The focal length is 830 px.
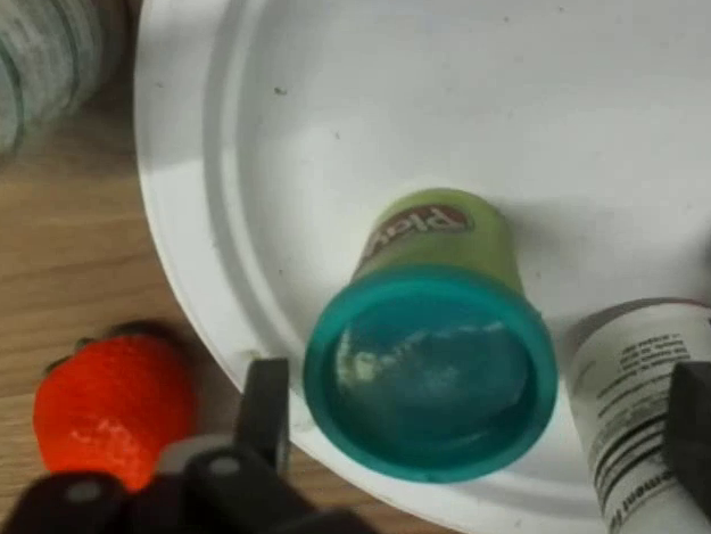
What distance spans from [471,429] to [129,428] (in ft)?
0.288

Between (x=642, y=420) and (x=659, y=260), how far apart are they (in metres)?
0.048

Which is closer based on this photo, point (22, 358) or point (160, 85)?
point (160, 85)

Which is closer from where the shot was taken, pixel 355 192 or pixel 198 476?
pixel 198 476

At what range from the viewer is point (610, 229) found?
0.662 ft

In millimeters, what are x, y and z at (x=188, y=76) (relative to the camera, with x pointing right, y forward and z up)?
(-35, 176, 40)

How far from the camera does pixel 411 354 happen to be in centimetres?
16.7

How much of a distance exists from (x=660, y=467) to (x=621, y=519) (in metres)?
0.013

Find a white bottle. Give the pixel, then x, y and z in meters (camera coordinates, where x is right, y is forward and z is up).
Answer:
(653, 427), at (0.060, 0.169, -0.032)

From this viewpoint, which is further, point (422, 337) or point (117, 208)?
point (117, 208)

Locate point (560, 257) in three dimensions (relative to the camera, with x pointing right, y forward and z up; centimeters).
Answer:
(5.0, 20.7, 0.2)

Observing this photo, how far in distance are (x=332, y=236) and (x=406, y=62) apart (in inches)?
1.88

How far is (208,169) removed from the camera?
188mm

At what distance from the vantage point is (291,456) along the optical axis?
255 millimetres

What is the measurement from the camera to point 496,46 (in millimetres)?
183

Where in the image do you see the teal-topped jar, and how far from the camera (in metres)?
[430, 371], 0.169 metres

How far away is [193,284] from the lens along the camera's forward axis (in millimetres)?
203

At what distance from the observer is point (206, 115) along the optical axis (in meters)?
0.182

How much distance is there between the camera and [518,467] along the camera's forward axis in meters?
0.229
